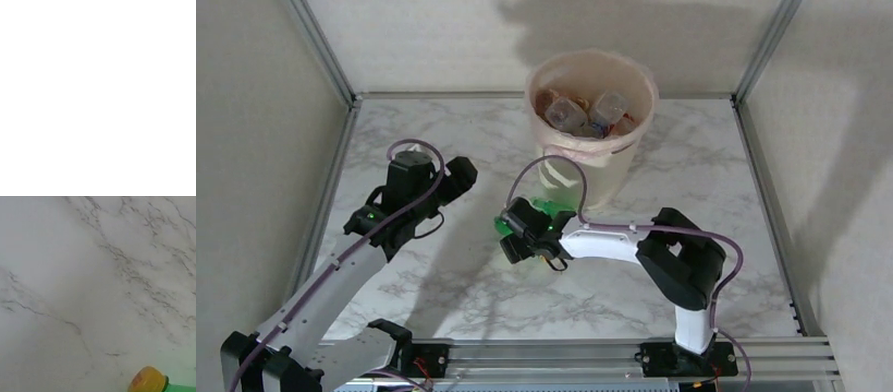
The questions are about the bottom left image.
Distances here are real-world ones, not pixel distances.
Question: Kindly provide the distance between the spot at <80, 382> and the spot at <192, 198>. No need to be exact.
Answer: 23 cm

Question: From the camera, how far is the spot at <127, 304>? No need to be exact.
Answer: 34 cm

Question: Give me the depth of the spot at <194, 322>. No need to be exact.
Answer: 37 cm

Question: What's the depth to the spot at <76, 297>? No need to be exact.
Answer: 32 cm

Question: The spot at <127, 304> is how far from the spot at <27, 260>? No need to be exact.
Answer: 9 cm

